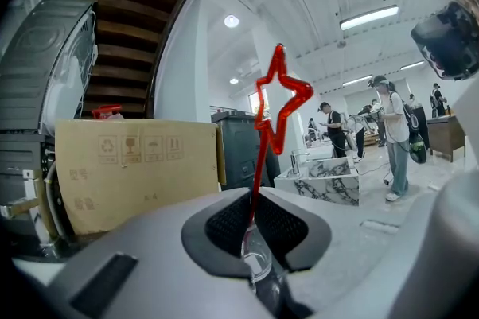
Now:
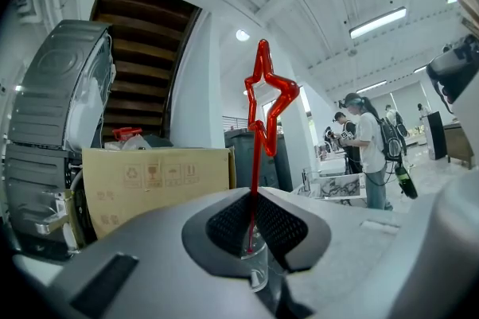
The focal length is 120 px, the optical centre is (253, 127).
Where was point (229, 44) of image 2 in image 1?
[218, 30]
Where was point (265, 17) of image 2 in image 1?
[256, 1]
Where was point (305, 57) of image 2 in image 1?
[294, 46]
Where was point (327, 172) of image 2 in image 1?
[313, 157]
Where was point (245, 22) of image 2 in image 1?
[236, 6]
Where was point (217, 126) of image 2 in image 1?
[203, 106]
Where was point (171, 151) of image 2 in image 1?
[152, 122]
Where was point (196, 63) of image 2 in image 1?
[182, 44]
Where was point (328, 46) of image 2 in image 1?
[317, 36]
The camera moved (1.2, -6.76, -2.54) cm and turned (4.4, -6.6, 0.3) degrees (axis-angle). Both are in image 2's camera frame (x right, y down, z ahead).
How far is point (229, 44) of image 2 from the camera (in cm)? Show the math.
Match in image 1: (218, 30)
Lens distortion: too large to triangulate
Depth by eye ~ 367.0 cm
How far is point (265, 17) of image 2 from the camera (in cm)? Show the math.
Match in image 1: (256, 1)
Lens distortion: too large to triangulate
Depth by eye ~ 124.3 cm
